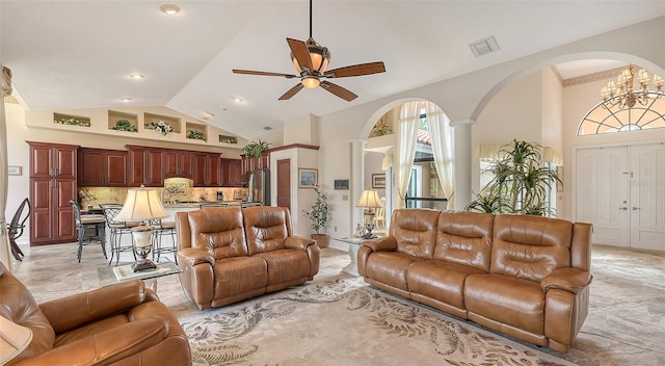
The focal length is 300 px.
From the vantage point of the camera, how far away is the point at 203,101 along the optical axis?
24.1ft

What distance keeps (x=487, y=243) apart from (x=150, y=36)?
15.7 feet

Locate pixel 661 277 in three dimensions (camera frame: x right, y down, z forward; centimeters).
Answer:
(475, 136, 436)

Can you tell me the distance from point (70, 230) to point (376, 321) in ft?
25.8

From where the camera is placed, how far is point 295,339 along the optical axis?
8.52 feet

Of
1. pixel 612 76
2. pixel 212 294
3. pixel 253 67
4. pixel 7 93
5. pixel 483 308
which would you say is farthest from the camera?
pixel 612 76

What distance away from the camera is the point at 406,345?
2.51 m

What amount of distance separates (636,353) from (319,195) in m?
5.28

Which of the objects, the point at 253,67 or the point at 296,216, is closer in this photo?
the point at 253,67

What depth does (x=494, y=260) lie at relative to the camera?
3.15m

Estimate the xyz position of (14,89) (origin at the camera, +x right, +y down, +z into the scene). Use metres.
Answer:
(-5.47, -1.60, 5.19)

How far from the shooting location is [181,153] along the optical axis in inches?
351

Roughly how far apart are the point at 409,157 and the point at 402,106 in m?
1.18

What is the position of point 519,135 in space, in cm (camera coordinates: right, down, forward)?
(385, -97, 622)

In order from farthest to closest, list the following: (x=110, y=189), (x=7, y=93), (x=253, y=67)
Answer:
1. (x=110, y=189)
2. (x=253, y=67)
3. (x=7, y=93)

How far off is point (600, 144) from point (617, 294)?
4.46 m

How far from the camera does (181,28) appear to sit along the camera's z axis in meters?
3.82

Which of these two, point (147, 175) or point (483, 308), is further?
point (147, 175)

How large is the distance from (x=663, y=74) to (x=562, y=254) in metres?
2.11

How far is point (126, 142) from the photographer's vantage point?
8.37 meters

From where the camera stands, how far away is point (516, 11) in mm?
3145

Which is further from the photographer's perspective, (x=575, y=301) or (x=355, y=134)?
(x=355, y=134)

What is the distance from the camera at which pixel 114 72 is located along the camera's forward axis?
4875 mm
